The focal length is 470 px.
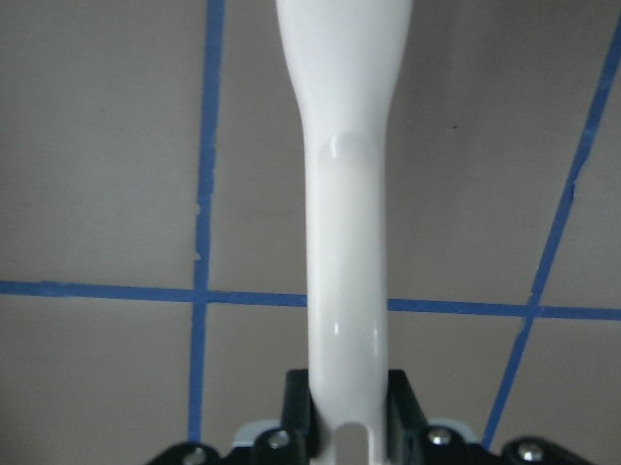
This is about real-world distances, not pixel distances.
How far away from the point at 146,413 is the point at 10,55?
0.843 ft

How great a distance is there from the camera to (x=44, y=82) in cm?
26.3

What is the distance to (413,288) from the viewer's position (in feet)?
1.104

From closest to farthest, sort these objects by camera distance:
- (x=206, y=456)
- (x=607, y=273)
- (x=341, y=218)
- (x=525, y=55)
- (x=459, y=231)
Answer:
(x=206, y=456)
(x=341, y=218)
(x=525, y=55)
(x=459, y=231)
(x=607, y=273)

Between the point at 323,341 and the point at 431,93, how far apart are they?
0.658ft

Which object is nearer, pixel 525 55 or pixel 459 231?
pixel 525 55

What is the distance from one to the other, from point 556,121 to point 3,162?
34.4 centimetres

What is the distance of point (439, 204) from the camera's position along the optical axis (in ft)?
1.031

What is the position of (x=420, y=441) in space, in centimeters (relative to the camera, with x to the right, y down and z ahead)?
(2.7, 5.0, 11.3)

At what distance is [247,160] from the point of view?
290 mm

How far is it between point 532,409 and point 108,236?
14.09 inches

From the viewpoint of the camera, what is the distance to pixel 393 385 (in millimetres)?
145

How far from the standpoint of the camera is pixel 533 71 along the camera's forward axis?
28.7cm

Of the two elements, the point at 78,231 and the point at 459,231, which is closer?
the point at 78,231

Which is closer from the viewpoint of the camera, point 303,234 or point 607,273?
point 303,234

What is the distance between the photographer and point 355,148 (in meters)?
0.138

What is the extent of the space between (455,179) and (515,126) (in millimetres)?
50

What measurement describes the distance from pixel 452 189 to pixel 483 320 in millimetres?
110

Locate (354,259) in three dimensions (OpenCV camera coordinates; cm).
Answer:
(1.3, 0.8, 13.8)

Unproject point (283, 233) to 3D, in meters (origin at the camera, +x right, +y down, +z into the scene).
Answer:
(-0.018, 0.001, 0.311)

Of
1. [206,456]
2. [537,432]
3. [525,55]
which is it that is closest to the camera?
[206,456]

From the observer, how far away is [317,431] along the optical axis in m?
0.139

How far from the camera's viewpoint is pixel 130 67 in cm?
26.4
